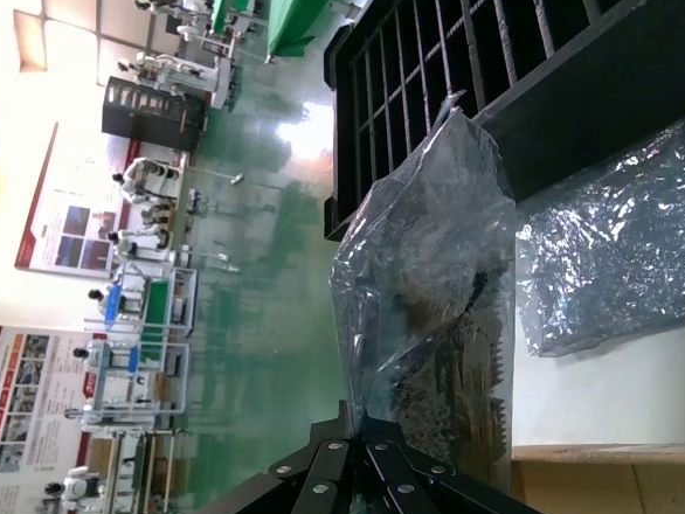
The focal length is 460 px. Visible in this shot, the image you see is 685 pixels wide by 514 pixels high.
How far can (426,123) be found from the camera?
0.527 m

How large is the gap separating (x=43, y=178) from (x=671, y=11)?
8545mm

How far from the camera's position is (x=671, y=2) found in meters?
0.275

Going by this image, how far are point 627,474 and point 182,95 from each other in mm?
7980

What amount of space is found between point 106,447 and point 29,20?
245.55 inches

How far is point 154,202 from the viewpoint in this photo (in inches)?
187.34

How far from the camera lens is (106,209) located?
7492 mm

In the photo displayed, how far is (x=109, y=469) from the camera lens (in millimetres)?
5693

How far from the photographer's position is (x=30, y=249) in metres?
6.831

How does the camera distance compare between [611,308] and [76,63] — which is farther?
[76,63]

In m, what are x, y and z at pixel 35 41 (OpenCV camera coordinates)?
(-4.772, -3.355, 6.913)

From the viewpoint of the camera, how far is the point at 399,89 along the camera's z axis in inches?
22.72

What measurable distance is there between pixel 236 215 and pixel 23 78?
5114mm

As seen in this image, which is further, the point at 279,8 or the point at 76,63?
the point at 76,63

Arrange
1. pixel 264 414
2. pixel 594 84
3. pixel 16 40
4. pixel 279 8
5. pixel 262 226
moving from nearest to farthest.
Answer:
pixel 594 84 < pixel 279 8 < pixel 264 414 < pixel 262 226 < pixel 16 40

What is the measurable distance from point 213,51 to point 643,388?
266.36 inches

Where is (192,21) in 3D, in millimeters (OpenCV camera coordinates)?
(-1925, -3022, 5752)

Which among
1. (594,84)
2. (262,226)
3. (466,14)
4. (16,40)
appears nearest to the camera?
(594,84)

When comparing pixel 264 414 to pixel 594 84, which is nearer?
pixel 594 84

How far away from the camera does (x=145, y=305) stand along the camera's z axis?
20.458ft

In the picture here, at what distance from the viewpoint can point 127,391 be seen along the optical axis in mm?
6265

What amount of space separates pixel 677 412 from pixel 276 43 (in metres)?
1.827

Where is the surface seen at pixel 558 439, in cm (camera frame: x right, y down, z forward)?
(20.8, 17.6, 44.5)
